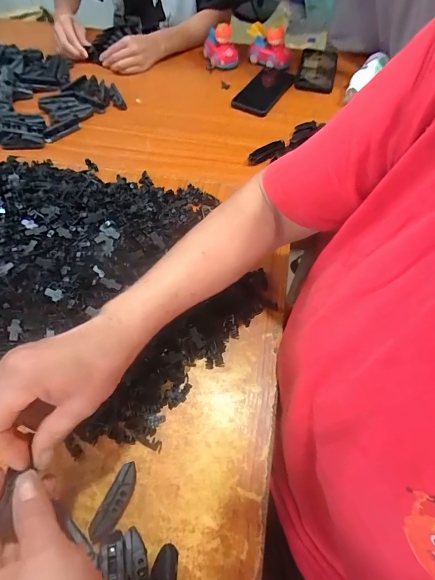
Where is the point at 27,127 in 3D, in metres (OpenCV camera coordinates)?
(-0.353, -0.301, 0.633)

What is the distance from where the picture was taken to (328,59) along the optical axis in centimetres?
80.5

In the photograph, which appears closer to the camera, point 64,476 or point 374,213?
point 374,213

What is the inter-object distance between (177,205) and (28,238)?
0.221 meters

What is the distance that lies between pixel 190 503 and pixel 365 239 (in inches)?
11.99

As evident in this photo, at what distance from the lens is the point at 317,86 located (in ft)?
2.500

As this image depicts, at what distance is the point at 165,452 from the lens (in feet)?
1.178

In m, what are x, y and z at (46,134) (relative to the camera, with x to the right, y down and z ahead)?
(-0.321, -0.290, 0.637)

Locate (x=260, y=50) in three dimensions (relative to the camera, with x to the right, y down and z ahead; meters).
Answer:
(0.100, -0.557, 0.802)

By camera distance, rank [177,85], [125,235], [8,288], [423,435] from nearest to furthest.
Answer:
1. [423,435]
2. [8,288]
3. [125,235]
4. [177,85]

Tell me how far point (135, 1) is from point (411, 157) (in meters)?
1.087

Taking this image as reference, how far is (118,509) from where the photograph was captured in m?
0.317

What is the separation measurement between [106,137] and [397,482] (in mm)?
686

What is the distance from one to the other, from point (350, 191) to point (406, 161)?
0.166 ft

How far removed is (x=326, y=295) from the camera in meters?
0.299

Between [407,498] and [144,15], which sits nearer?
[407,498]

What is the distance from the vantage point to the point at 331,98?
2.448 ft

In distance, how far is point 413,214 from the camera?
0.225m

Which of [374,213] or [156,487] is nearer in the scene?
[374,213]

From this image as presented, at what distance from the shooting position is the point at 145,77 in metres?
0.763

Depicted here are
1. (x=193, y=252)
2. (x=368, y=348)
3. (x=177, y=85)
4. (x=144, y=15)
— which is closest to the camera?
(x=368, y=348)

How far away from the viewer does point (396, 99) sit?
0.222 m

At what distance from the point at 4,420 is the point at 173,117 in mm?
640
